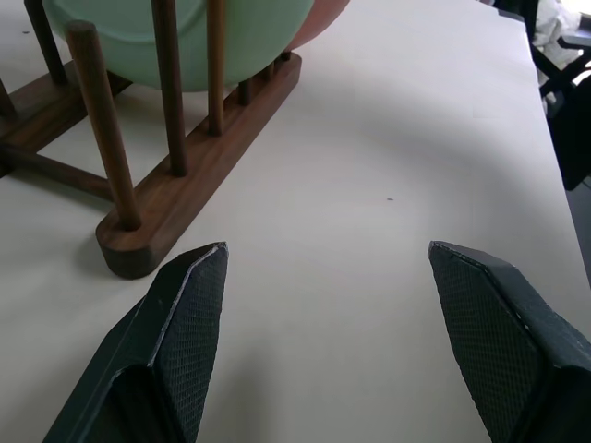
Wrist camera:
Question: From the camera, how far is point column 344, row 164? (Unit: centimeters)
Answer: 23.4 cm.

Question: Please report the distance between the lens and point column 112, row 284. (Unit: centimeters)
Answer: 15.4 cm.

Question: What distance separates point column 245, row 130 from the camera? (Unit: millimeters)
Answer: 218 mm.

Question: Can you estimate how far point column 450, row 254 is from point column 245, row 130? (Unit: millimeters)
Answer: 158 mm.

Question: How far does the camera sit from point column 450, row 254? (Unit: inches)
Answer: 3.6 in.

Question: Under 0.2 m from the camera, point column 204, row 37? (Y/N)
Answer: Y.

